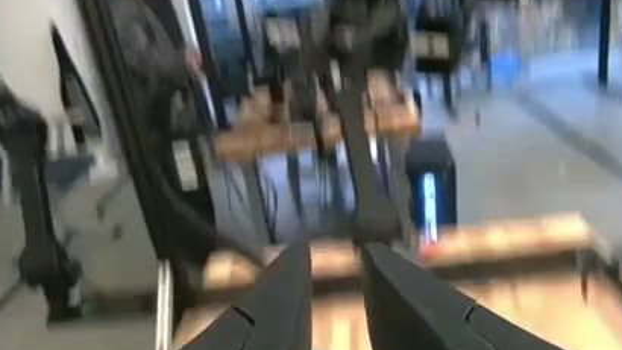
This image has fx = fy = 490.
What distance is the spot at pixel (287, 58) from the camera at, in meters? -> The camera is 0.482m from the spot at pixel (287, 58).
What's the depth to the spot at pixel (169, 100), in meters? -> Maybe 2.195m.
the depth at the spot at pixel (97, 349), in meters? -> About 2.227m from the camera.
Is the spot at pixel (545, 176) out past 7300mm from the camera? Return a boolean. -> false
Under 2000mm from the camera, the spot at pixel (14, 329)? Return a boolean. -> false
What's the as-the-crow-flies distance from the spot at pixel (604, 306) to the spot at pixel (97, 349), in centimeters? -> About 213.1cm apart.
